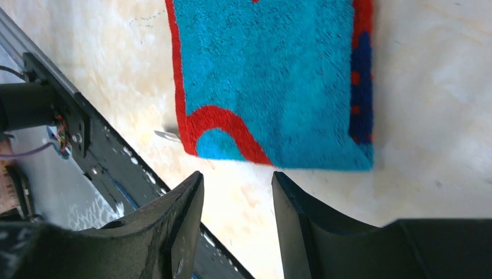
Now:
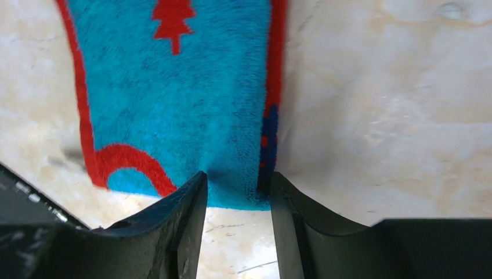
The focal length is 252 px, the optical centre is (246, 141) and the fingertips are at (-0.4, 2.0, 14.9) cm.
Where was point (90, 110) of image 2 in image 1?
[183, 78]
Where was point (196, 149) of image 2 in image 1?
[278, 100]
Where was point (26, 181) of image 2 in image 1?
[130, 146]
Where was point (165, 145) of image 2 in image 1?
[247, 99]
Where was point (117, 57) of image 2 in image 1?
[205, 21]
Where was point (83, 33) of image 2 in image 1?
[180, 7]
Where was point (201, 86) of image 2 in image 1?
[282, 26]
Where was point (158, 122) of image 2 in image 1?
[240, 76]
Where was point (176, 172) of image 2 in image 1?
[258, 127]
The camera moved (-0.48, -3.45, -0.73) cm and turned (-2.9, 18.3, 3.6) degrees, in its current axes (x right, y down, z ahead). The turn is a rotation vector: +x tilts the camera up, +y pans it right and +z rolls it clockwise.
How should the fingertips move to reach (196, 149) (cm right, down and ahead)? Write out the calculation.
In image 1: (278, 100)
Lens distortion: small
With the camera's turn undone = (278, 100) rotated by (2.9, -18.3, -3.6) degrees = (194, 87)
Parallax in y = 87 − 149 = -62 px
Pixels from centre = 87 − 141 = -54 px
Depth = (focal length × move down − pixels from centre × move ahead) / parallax = (252 × (-3.45) − (-54) × (-0.73)) / (-62) = (-869.4 − 39.42) / (-62) = -908.82 / (-62) = 14.7 cm
Right of the camera = (x − centre x) × depth / focal length = (196 − 246) × 14.7 / 252 = -2.9 cm
Down from the camera = (y − centre y) × depth / focal length = (149 − 141) × 14.7 / 252 = 0.5 cm
Offset = (right, down, depth) − fingertips = (-2.9, 0.5, 14.7) − (-0.4, 2.0, 14.9) = (-2.5, -1.5, -0.2) cm
Between the fingers? maybe
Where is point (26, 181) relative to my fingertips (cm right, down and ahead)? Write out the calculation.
In image 1: (130, 146)
Lens distortion: small
With the camera's turn undone = (130, 146) rotated by (2.9, -18.3, -3.6) degrees = (11, 145)
Parallax in y = 145 − 181 = -36 px
Pixels from centre = 145 − 141 = 4 px
Depth = (focal length × move down − pixels from centre × move ahead) / parallax = (252 × (-3.45) − 4 × (-0.73)) / (-36) = (-869.4 − (-2.92)) / (-36) = -866.48 / (-36) = 24.1 cm
Right of the camera ≈ -21.3 cm
Down from the camera ≈ 3.9 cm
Offset = (right, down, depth) − fingertips = (-21.3, 3.9, 24.1) − (-0.4, 2.0, 14.9) = (-20.9, 1.9, 9.2) cm
Between the fingers? no
